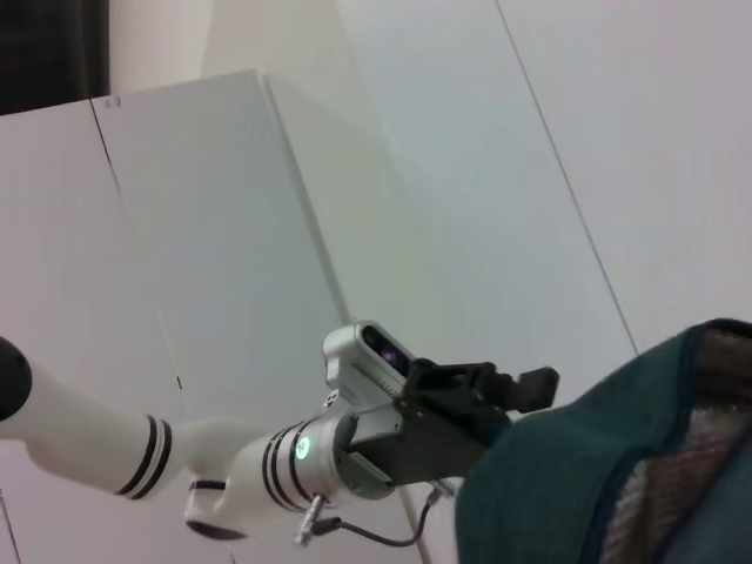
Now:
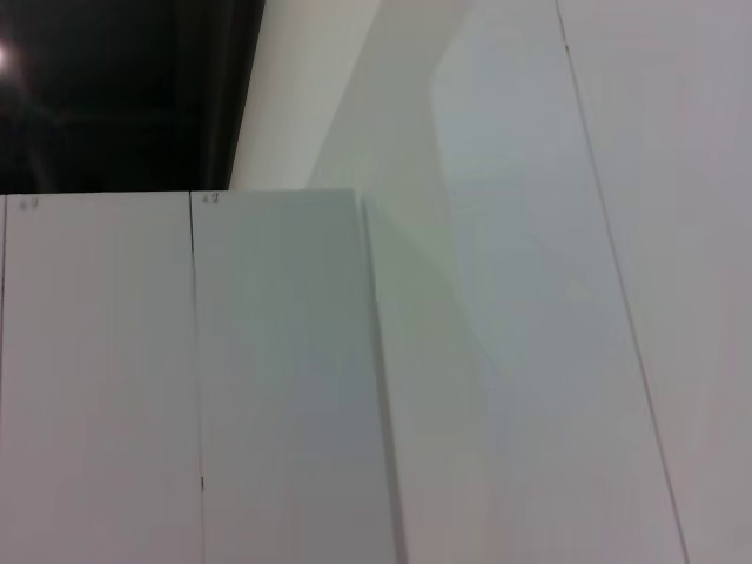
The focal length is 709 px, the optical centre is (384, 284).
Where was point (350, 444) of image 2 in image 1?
[305, 310]
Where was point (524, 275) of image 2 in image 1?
[440, 107]
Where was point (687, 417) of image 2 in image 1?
[596, 187]
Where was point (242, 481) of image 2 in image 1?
[213, 362]
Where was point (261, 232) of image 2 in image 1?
[172, 128]
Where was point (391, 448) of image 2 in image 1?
[343, 305]
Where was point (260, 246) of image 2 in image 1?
[174, 142]
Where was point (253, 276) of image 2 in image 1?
[175, 173]
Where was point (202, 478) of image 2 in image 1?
[176, 368]
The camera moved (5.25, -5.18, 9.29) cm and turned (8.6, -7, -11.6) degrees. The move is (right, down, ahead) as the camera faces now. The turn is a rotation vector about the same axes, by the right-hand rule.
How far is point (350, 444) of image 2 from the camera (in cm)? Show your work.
Same point in image 1: (305, 310)
Lens distortion: small
Without the rotation = (305, 310) rotated by (-8.6, 7, 11.6) degrees = (376, 409)
Shift in y = 409 - 444 = -35 px
Pixels from centre = 409 - 284 = 125 px
Depth = (focal length * move down - pixels from centre * move ahead) / shift = (709 * (-5.18) - 125 * 9.29) / (-35) = (-3672.62 - 1161.25) / (-35) = -4833.87 / (-35) = 138.1 cm
